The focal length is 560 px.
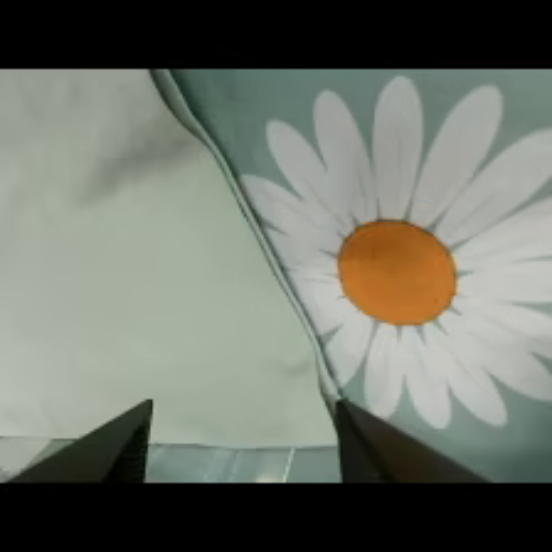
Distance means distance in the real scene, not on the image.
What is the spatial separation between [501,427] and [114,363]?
18.2cm

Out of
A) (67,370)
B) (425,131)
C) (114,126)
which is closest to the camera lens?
(425,131)

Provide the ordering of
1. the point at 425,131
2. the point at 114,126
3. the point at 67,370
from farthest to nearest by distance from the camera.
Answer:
1. the point at 67,370
2. the point at 114,126
3. the point at 425,131

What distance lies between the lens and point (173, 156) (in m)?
0.20

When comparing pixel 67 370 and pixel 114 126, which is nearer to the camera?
pixel 114 126

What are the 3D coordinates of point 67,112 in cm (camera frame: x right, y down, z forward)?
(-6.6, -7.5, 21.7)

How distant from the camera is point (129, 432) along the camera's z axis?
0.535 feet

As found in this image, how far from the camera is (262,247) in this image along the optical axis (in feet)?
0.67

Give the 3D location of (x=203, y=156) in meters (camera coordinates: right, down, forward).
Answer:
(-0.012, -0.052, 0.196)

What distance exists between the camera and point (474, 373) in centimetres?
18.6

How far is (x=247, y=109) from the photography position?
17.9 cm

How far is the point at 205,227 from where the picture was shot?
0.21 m

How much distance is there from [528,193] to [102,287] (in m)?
0.18

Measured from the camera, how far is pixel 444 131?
0.15 m

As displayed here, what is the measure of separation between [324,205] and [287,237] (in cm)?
1.9

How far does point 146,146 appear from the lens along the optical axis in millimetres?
206

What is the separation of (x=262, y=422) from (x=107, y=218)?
0.11m

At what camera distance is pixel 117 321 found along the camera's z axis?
26.9 cm

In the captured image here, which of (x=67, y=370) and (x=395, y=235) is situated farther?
(x=67, y=370)

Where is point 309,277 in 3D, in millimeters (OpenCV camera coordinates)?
(25, -11, 199)

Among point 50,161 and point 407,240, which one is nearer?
point 407,240
